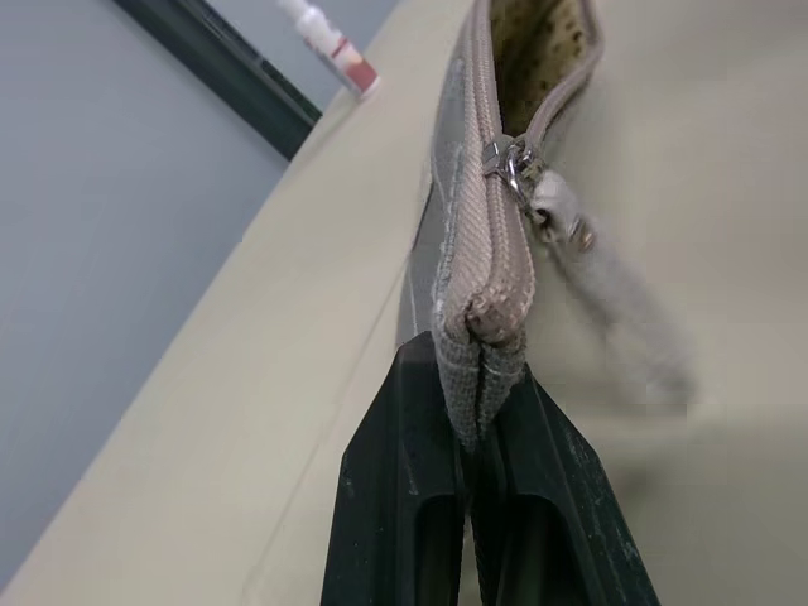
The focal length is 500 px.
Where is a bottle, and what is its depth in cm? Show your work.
Pixel: (323, 38)
Opposite edges: (317, 53), (340, 32)
Size in the image = sqrt((340 - 317)^2 + (53 - 32)^2) = 31 px
Physical size: about 3.6 cm
Distance from the camera = focal length * physical size / size in the image = 500 * 3.6 / 31 = 58.1 cm
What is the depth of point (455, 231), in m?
0.07
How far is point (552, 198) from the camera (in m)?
0.08
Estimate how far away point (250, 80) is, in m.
0.92
